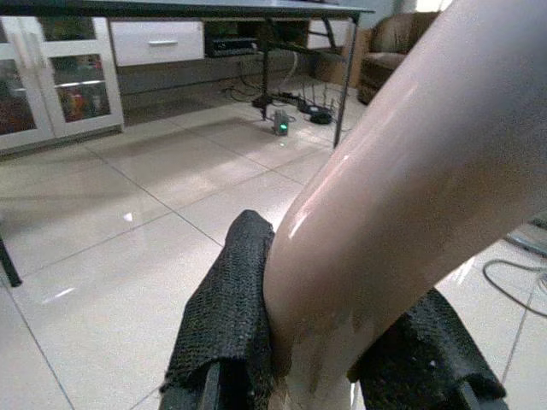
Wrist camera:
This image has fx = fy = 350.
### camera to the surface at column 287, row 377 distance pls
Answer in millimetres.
65 millimetres

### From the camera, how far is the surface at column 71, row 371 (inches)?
28.8 inches

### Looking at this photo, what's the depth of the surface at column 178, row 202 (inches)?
50.2 inches

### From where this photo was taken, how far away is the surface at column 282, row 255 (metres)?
0.062 metres

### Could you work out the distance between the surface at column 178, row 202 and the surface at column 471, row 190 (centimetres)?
127.1 centimetres

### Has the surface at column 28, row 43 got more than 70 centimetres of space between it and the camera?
yep

